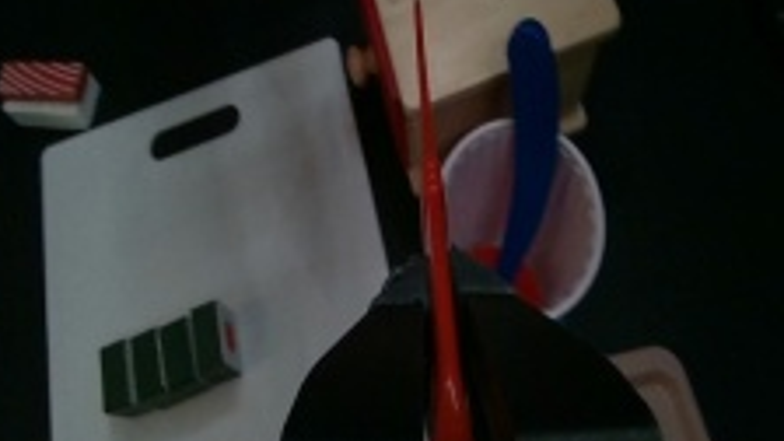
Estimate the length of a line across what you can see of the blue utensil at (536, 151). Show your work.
Physical size ≈ 2.4 cm
Edge pixels: (514, 150), (556, 152)
Size in the image = √((556 − 514)² + (152 − 150)²) = 42 px
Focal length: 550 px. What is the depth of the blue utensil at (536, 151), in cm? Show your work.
Depth = focal length × physical size / size in the image = 550 × 2.4 / 42 = 31.4 cm
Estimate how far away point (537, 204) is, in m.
0.347
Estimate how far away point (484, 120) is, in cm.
39.3
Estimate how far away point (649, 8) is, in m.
0.502
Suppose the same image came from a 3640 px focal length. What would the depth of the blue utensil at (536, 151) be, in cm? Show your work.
Depth = focal length × physical size / size in the image = 3640 × 2.4 / 42 = 208.0 cm
